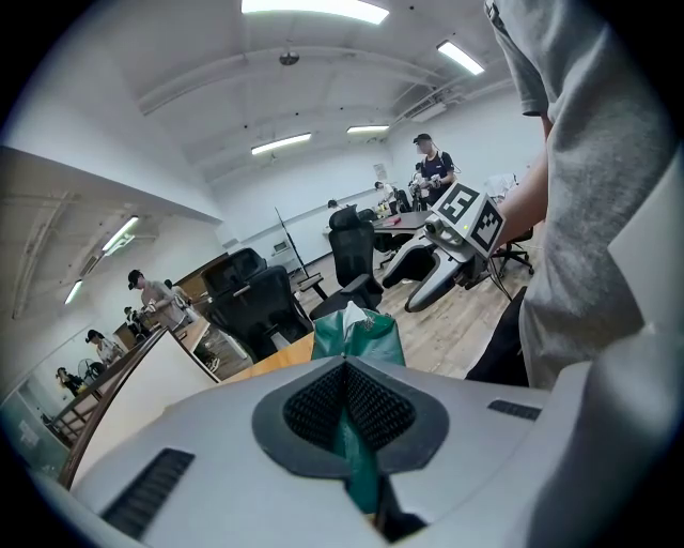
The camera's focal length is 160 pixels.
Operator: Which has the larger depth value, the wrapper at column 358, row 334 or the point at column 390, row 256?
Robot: point at column 390, row 256
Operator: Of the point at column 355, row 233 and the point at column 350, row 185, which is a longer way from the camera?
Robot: point at column 350, row 185
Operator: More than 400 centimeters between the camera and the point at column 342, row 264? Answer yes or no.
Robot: no
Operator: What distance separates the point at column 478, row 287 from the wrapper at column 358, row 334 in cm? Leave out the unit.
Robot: 194
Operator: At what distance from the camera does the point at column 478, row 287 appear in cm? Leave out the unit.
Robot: 142
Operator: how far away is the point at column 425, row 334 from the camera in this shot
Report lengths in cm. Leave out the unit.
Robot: 125
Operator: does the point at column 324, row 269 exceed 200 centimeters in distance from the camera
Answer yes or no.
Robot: yes
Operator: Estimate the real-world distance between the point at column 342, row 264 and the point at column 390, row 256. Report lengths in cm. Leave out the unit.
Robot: 160
